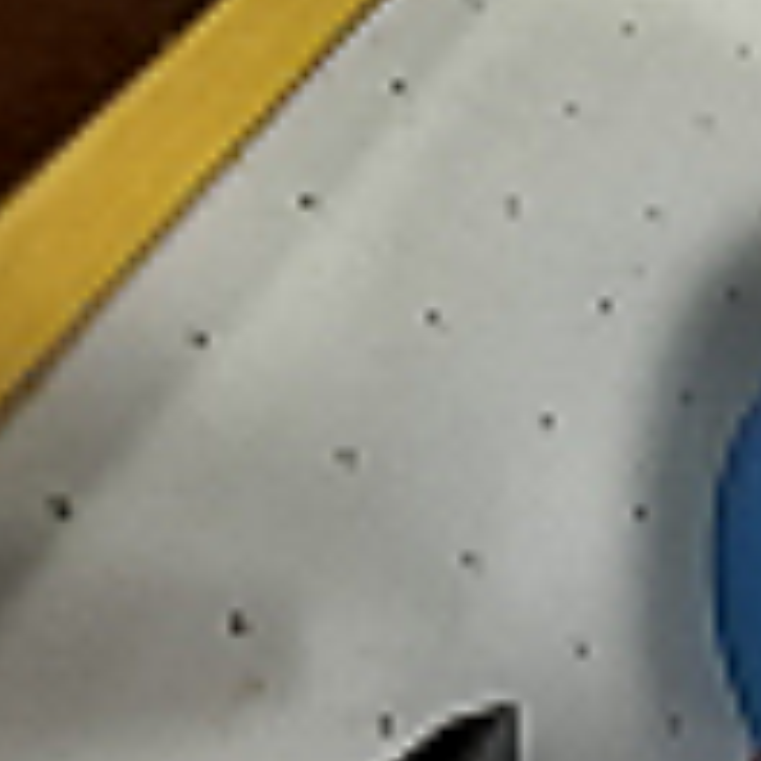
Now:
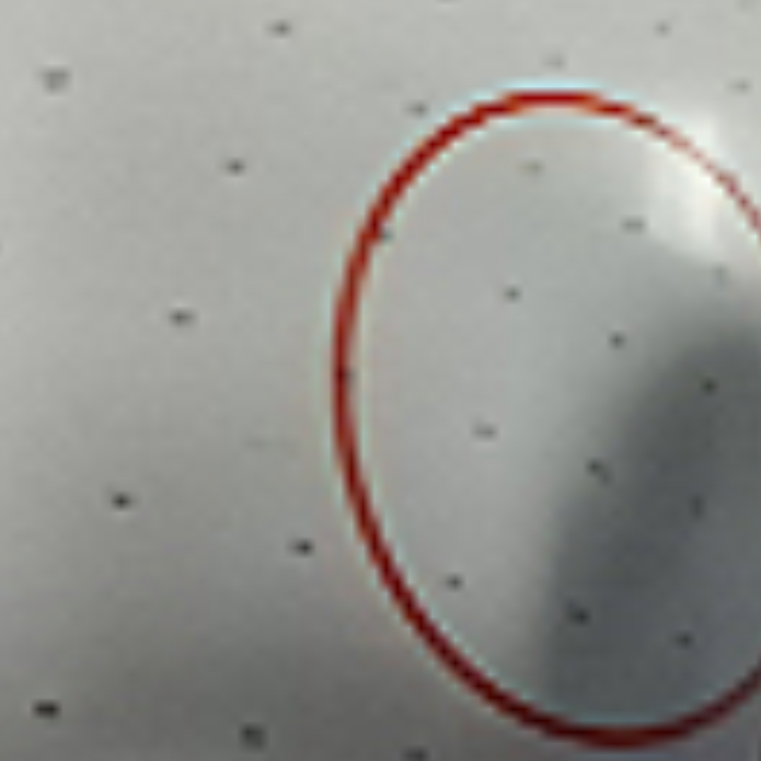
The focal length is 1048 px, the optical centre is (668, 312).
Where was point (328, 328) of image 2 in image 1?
out of view
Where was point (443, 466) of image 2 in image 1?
out of view
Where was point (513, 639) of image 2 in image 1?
out of view
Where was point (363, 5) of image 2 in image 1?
out of view
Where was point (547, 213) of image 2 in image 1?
out of view
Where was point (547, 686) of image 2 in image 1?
out of view
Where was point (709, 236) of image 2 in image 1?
out of view
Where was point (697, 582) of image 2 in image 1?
out of view
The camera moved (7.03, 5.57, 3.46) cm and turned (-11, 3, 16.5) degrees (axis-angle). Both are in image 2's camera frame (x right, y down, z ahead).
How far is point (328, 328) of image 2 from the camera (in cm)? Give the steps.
In image 1: out of view, so can't triangulate
Depth ≈ 16.0 cm
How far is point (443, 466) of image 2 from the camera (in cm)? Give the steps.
In image 1: out of view, so can't triangulate
Depth ≈ 16.8 cm
